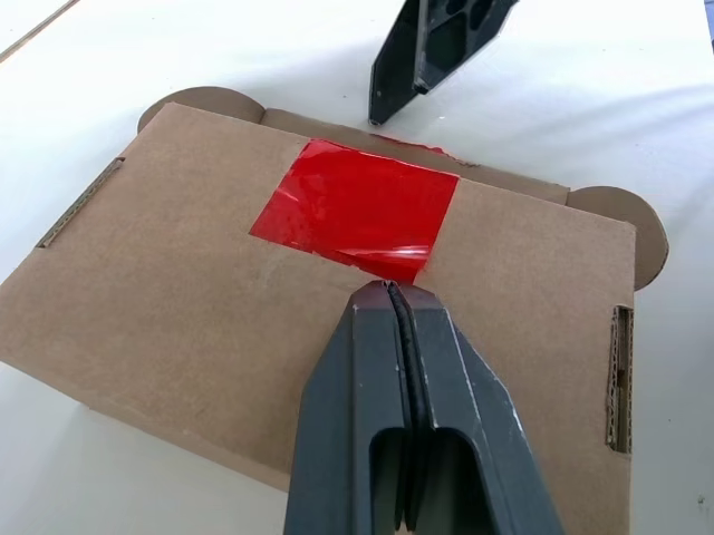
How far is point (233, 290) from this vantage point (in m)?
0.104

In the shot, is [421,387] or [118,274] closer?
[421,387]

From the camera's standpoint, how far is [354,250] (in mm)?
113

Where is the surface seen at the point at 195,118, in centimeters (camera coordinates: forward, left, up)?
(14.2, 5.2, 4.9)

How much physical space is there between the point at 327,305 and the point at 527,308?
0.154 ft

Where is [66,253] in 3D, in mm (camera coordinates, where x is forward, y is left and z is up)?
(110, 73, 4)

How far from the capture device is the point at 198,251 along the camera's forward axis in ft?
0.363

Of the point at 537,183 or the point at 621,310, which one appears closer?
the point at 621,310

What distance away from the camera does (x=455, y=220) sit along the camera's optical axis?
11.9cm

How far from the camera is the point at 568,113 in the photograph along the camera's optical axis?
0.717 ft

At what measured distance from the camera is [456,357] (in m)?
0.067

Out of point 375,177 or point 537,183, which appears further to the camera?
point 537,183

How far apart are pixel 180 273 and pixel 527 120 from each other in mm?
180

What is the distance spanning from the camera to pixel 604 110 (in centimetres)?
22.1

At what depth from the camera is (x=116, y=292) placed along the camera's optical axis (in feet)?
0.338

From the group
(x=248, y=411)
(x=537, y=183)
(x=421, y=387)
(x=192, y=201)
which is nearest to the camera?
(x=421, y=387)

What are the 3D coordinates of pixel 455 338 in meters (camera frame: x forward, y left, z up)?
(0.072, -0.016, -0.011)

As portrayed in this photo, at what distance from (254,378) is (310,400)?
0.030 metres

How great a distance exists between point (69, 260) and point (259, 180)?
52mm

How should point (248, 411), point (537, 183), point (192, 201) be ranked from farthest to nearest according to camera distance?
point (537, 183) > point (192, 201) > point (248, 411)

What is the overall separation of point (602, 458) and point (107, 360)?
0.103 metres

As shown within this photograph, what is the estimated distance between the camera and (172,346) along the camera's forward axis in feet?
0.310

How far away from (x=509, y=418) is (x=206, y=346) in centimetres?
6.3
